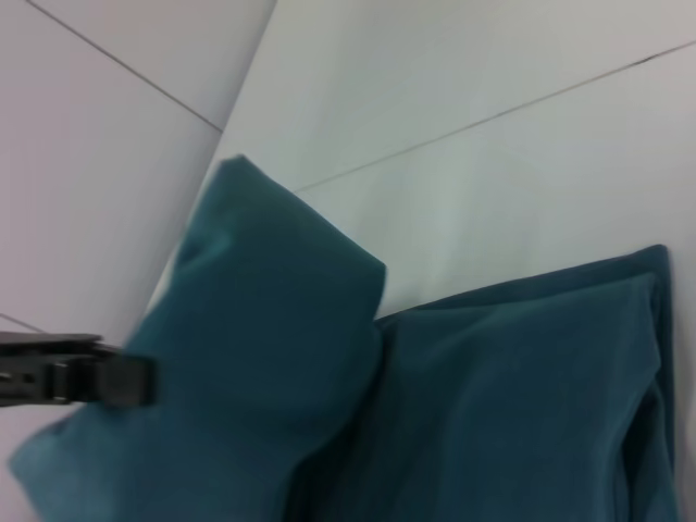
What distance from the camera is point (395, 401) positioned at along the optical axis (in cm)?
42.6

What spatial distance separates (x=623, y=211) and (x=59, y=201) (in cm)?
80.6

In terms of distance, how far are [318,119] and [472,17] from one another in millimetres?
238

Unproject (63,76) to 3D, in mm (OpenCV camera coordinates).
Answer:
(-410, -265, 937)

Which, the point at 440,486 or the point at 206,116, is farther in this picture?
the point at 206,116

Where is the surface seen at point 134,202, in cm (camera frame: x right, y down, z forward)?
(-33.4, -9.4, 100.5)

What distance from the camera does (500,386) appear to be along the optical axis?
37.0 centimetres

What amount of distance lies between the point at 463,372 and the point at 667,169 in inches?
6.32

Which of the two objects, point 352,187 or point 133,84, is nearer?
point 352,187

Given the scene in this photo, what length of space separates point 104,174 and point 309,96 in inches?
13.66

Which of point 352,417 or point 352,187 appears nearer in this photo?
point 352,417

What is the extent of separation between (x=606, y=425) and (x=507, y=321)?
91 millimetres

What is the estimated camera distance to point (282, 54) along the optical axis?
1.01 metres

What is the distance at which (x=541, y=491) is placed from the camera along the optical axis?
0.32m

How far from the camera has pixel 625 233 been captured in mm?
366

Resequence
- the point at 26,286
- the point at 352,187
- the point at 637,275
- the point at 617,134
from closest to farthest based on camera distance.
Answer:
the point at 637,275 → the point at 617,134 → the point at 352,187 → the point at 26,286

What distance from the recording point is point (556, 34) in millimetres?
504

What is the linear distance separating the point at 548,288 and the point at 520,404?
0.07 m

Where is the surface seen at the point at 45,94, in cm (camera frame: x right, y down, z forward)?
(-42.9, -23.7, 92.2)

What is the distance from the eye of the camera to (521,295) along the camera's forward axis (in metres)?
0.40

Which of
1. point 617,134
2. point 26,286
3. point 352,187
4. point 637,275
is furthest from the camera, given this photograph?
point 26,286

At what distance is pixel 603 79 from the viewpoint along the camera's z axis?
0.44 meters

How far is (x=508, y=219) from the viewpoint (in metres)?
0.45
